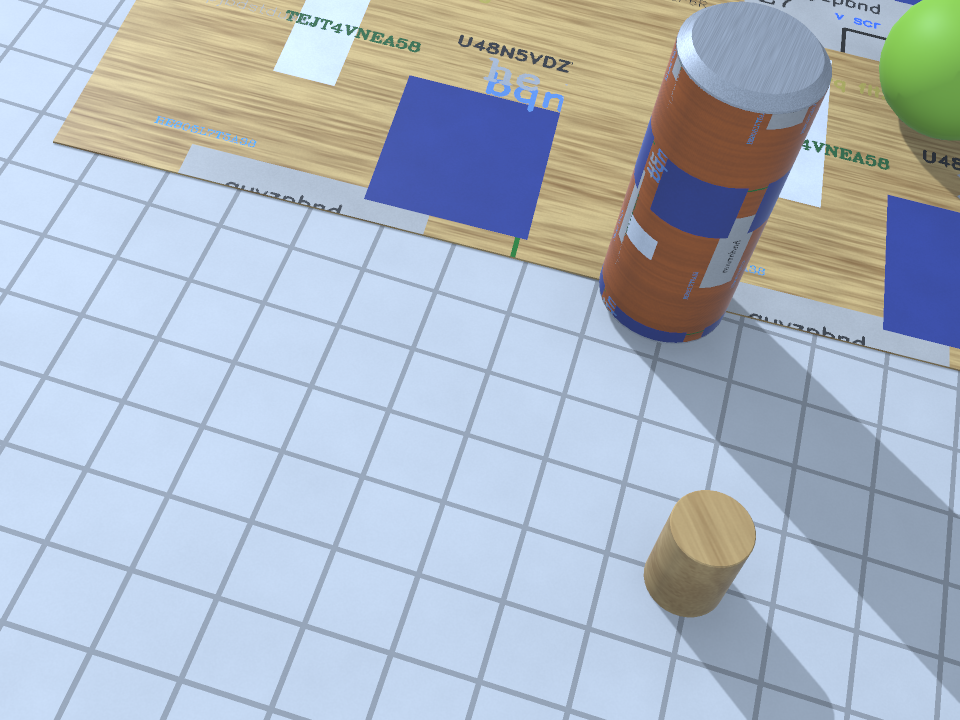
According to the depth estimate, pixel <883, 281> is 569 mm from the camera.
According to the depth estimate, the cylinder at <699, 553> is 435 mm from the camera.
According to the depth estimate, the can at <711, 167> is 450 mm from the camera.
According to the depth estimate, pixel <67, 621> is 433 mm from the camera.
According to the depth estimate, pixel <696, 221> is 471 mm from the camera.
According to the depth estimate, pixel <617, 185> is 582 mm from the camera.
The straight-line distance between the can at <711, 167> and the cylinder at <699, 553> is 129 mm.
